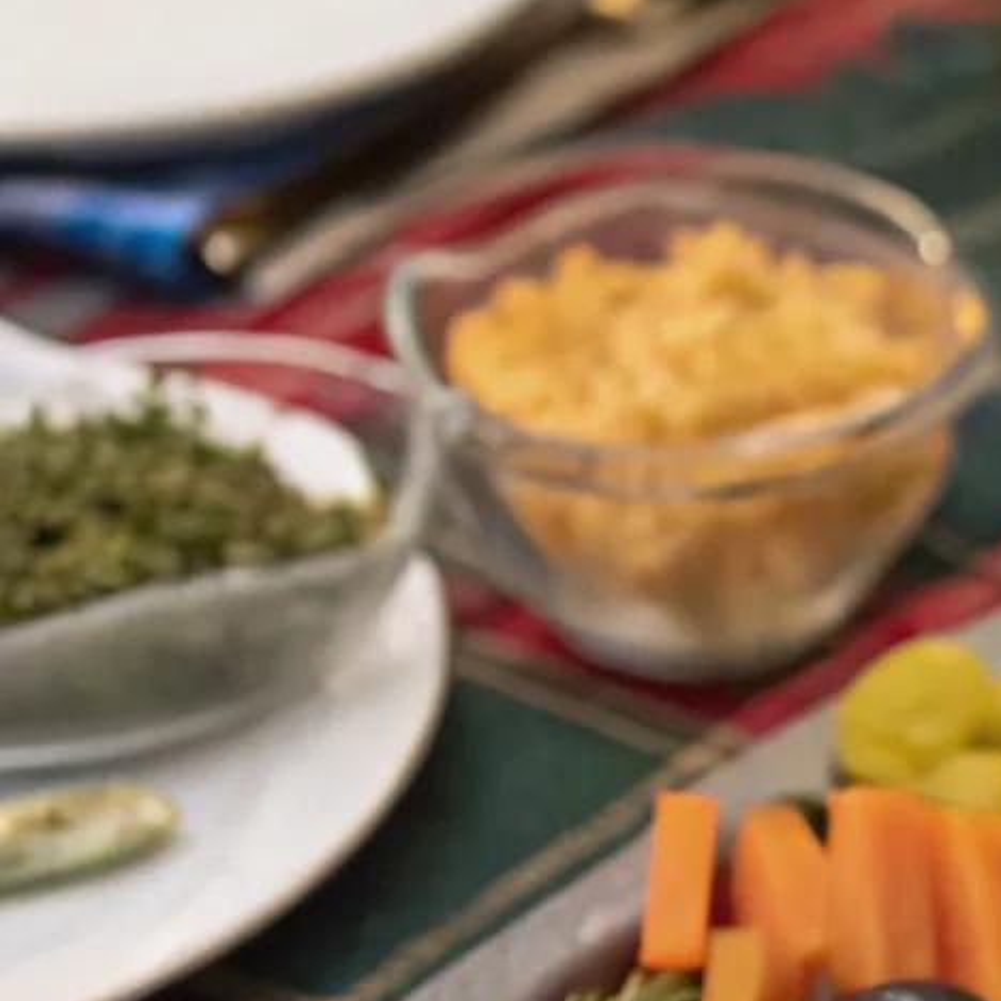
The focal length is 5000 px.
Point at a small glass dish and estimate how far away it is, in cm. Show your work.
Pixel: (698, 495)
Opposite edges: (454, 561), (967, 279)
Size in the image = √((967 - 454)² + (561 - 279)²) = 585 px
True size ≈ 10.6 cm
Distance = focal length · true size / size in the image = 5000 · 10.6 / 585 = 90.6 cm
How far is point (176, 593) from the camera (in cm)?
84.9
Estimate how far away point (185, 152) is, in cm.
104.9
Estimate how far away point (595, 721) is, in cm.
90.8
